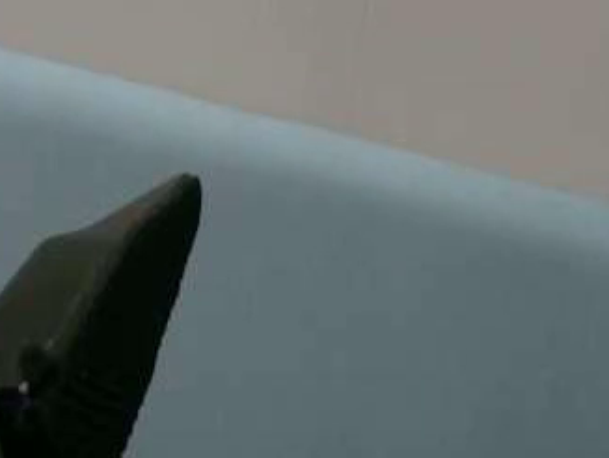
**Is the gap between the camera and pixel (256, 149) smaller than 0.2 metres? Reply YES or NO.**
NO

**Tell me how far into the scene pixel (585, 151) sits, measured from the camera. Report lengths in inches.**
Roughly 28 inches.

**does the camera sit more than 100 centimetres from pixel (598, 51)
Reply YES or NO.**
NO

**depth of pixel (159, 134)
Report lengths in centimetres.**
Its depth is about 37 centimetres.

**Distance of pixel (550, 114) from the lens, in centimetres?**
Approximately 71 centimetres.

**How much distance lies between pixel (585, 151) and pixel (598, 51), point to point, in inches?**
Around 4 inches.

